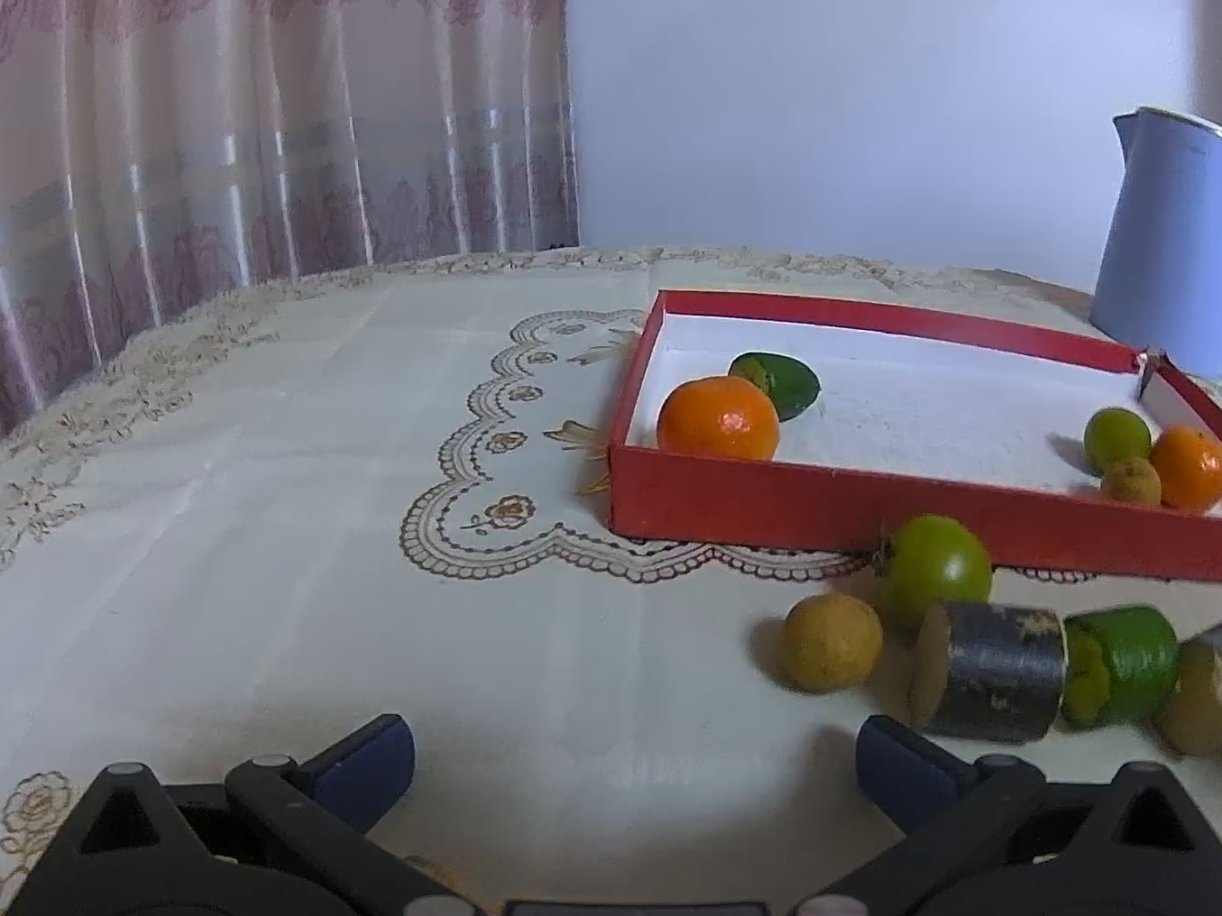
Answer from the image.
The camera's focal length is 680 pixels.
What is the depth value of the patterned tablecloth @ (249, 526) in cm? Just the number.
23.1
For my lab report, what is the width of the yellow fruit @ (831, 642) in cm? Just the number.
2.7
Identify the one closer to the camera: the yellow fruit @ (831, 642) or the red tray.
yellow fruit
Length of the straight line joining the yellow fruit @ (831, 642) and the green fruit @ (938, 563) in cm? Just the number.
4.2
